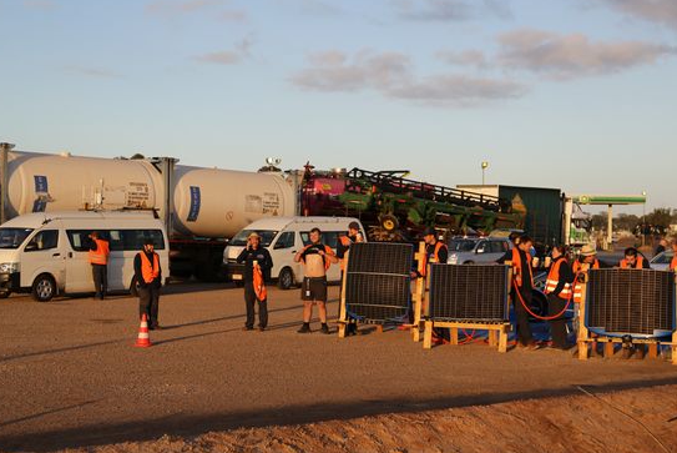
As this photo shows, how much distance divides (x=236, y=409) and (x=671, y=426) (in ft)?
15.8

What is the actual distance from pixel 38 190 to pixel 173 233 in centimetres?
488

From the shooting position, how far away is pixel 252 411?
10894 millimetres

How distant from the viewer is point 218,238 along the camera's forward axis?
32478 mm

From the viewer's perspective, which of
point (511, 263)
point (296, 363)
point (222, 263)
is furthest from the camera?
point (222, 263)

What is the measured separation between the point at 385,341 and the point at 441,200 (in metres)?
24.2

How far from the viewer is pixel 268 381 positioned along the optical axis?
12.9m

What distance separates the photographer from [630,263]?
17150 mm

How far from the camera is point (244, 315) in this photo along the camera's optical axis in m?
21.6

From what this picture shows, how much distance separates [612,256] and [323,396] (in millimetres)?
41429

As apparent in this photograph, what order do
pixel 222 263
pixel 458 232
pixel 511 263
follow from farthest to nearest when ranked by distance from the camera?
pixel 458 232 → pixel 222 263 → pixel 511 263

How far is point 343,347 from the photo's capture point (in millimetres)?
16626

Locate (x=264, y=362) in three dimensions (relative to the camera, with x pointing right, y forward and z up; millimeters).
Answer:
(-1032, 14583, -1907)

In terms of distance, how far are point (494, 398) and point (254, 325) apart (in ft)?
26.7

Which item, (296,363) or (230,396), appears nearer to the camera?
(230,396)

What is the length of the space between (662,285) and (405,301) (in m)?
4.13

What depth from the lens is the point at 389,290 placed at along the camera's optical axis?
57.3 ft

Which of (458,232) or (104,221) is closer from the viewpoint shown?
(104,221)

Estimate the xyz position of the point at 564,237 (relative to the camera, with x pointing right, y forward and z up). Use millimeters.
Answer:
(11487, 52964, -572)

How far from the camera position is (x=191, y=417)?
410 inches

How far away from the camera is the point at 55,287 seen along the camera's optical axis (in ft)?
79.4

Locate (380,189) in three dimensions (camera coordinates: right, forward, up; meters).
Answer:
(1.57, 38.65, 1.39)

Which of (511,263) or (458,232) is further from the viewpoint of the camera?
(458,232)
